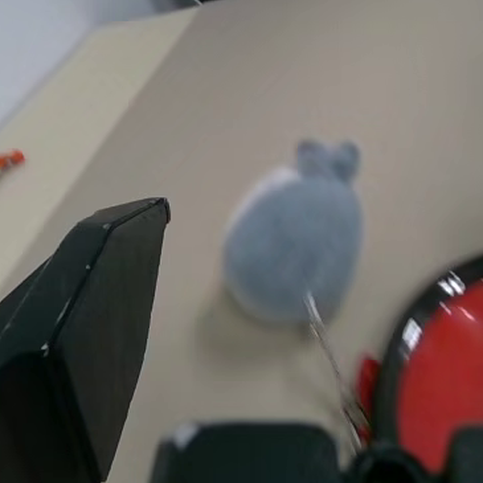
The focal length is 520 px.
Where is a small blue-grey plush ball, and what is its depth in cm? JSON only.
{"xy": [293, 242], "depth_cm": 25.0}
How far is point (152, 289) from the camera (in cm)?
9.6
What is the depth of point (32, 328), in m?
0.06
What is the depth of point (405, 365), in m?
0.23
